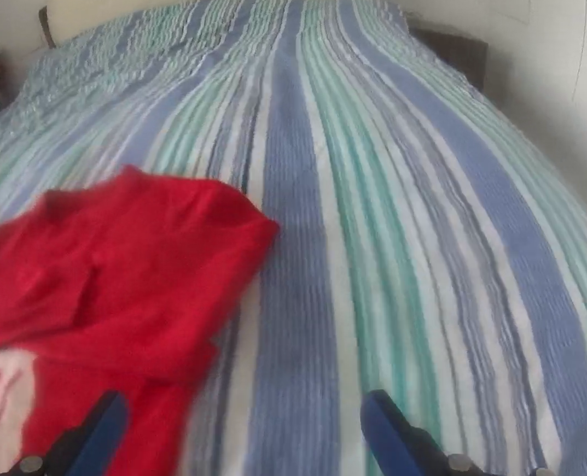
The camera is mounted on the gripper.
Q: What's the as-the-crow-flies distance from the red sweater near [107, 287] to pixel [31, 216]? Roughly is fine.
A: roughly 20 centimeters
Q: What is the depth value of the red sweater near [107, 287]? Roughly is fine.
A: roughly 24 centimeters
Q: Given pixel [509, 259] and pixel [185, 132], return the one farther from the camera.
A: pixel [185, 132]
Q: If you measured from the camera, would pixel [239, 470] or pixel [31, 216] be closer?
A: pixel [239, 470]
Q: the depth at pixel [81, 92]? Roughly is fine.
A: roughly 85 centimeters
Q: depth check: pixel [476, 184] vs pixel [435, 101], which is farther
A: pixel [435, 101]
